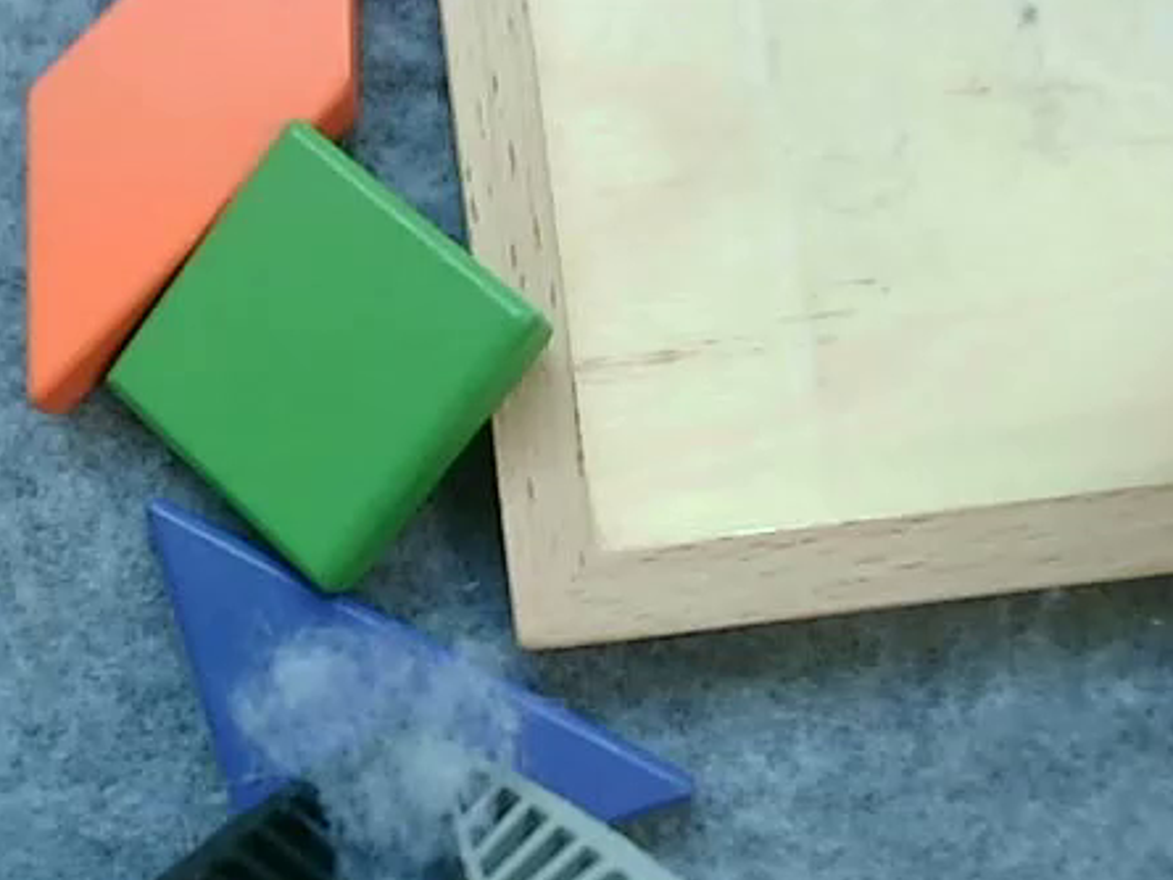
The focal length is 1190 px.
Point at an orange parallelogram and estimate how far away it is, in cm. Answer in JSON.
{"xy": [230, 43], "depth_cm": 12.7}
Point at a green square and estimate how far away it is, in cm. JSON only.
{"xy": [330, 346], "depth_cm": 11.9}
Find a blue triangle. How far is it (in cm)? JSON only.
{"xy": [243, 602], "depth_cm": 12.4}
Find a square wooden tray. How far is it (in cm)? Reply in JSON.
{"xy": [921, 251], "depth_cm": 13.0}
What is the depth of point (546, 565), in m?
0.123
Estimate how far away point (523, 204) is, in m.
0.125
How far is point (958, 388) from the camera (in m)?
0.129
